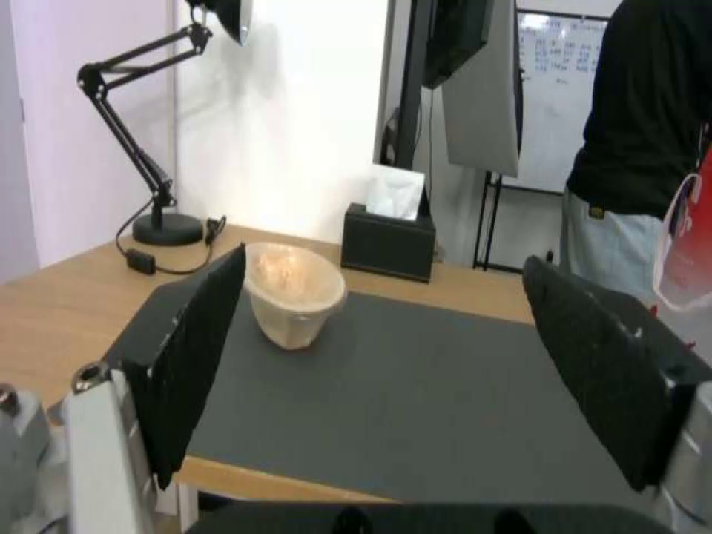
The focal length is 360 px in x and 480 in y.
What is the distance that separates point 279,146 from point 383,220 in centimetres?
33.8

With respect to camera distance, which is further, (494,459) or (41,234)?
(41,234)

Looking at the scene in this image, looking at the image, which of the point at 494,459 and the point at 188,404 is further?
the point at 494,459

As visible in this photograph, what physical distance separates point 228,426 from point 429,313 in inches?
15.45

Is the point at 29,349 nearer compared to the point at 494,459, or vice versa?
the point at 494,459

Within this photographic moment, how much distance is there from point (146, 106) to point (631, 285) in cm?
150.6

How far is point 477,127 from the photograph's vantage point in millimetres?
1984

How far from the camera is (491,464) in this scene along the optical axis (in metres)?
0.37

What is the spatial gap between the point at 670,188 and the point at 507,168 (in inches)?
32.96

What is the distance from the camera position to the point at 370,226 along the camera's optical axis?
0.78 m

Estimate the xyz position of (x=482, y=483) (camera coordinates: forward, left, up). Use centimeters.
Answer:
(34.6, -12.4, -15.5)

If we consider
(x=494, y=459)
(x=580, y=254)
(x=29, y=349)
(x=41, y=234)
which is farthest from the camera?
(x=580, y=254)

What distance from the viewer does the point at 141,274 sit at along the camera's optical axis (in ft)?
2.11

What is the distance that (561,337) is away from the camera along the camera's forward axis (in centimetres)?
10.3

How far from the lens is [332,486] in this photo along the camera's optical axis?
32.7 cm

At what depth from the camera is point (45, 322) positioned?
0.48 meters

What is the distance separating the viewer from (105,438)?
6.3cm

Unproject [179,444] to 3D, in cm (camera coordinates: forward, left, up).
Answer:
(8.9, 4.3, -3.3)

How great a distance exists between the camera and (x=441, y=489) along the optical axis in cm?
33.6

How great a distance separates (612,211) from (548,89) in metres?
1.74

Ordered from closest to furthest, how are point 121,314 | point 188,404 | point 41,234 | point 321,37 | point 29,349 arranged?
point 188,404, point 29,349, point 121,314, point 321,37, point 41,234

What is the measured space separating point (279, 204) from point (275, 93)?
21.1cm

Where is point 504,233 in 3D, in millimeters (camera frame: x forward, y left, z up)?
(3064, -1285, 231)
